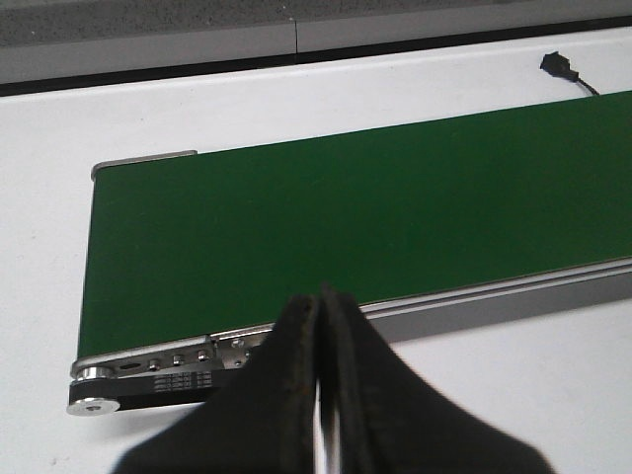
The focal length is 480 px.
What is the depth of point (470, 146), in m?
0.38
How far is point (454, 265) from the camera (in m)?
0.32
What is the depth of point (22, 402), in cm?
33.5
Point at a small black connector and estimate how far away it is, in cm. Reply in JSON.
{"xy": [556, 64], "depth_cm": 52.5}
